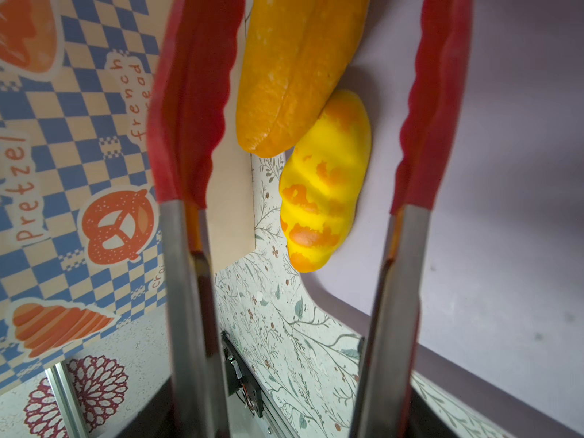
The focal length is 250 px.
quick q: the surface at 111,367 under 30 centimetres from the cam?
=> No.
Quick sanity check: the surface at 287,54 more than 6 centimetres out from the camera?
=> Yes.
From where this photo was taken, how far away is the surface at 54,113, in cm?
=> 13.7
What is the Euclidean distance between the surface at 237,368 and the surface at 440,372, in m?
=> 0.499
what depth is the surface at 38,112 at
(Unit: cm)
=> 13.2
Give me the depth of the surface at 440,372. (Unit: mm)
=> 141
